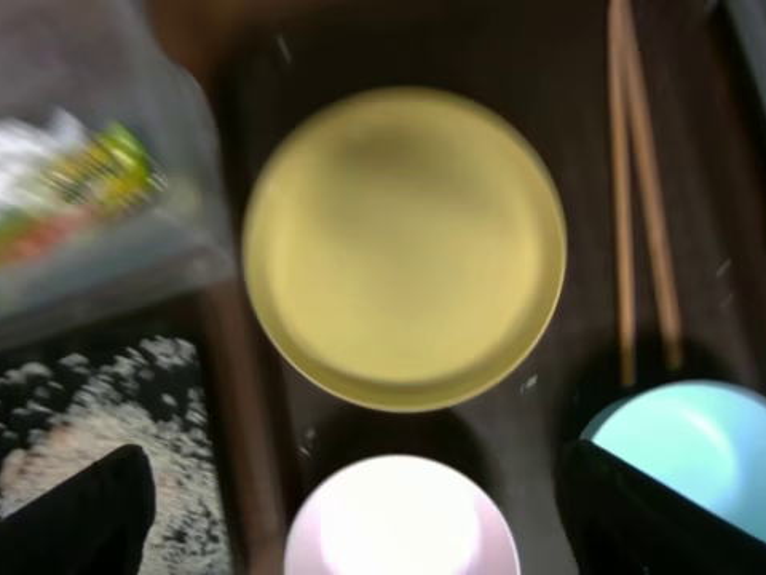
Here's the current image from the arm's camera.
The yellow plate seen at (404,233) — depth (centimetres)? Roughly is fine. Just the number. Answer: 32
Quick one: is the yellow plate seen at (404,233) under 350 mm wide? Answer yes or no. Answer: yes
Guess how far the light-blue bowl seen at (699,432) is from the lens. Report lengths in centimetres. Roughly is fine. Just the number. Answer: 29
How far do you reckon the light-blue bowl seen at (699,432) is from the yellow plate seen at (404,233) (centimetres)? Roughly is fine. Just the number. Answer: 20
